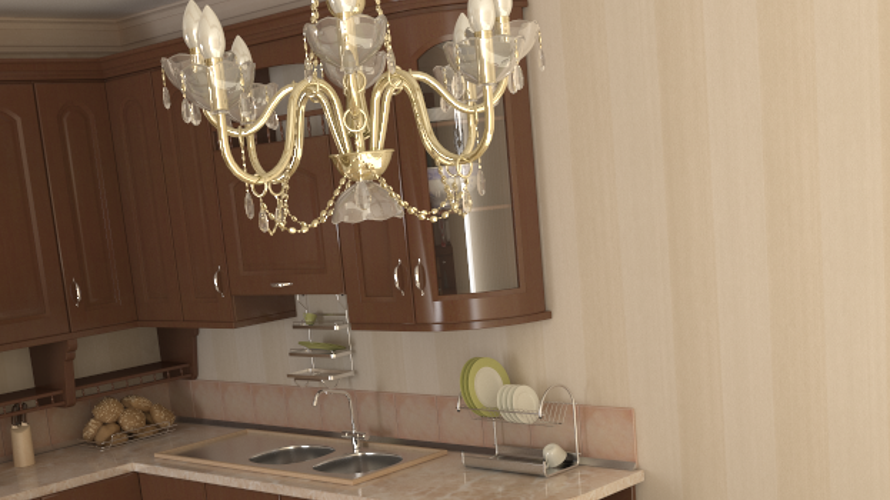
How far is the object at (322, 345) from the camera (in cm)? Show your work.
Edge pixels: (298, 343), (344, 348)
True size ≈ 16.9 cm
Apparent size = √((344 - 298)² + (348 - 343)²) = 46 px
Focal length ≈ 1270 px
Depth = focal length × true size / apparent size = 1270 × 16.9 / 46 = 466.6 cm
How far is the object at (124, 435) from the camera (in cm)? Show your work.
Edge pixels: (85, 444), (173, 424)
True size ≈ 36.7 cm
Apparent size = √((173 - 85)² + (444 - 424)²) = 90 px
Depth = focal length × true size / apparent size = 1270 × 36.7 / 90 = 517.9 cm
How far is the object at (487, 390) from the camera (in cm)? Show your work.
Edge pixels: (489, 357), (489, 416)
True size ≈ 18.5 cm
Apparent size = 416 - 357 = 59 px
Depth = focal length × true size / apparent size = 1270 × 18.5 / 59 = 398.2 cm
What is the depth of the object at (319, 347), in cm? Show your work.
Edge pixels: (298, 344), (347, 349)
True size ≈ 17.6 cm
Apparent size = √((347 - 298)² + (349 - 344)²) = 49 px
Depth = focal length × true size / apparent size = 1270 × 17.6 / 49 = 456.2 cm
